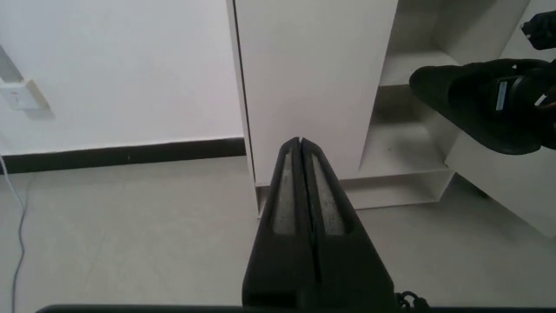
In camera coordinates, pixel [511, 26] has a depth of 0.434 m.
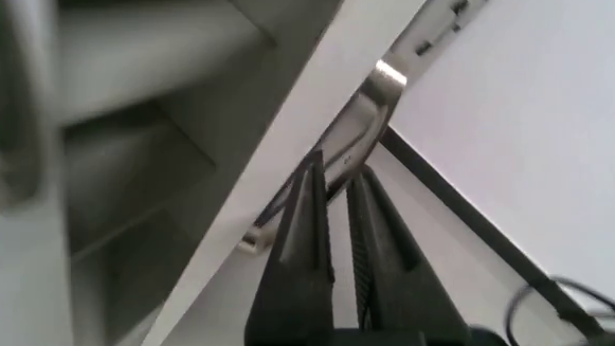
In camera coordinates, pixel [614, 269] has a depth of 0.981 m.
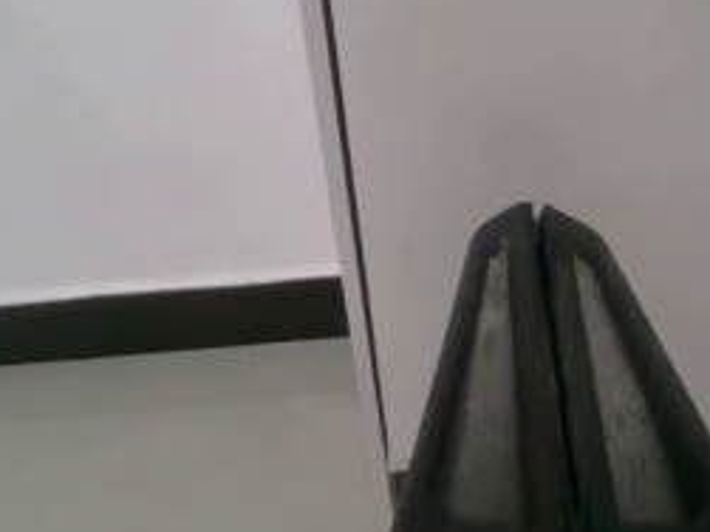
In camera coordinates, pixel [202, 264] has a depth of 0.698 m.
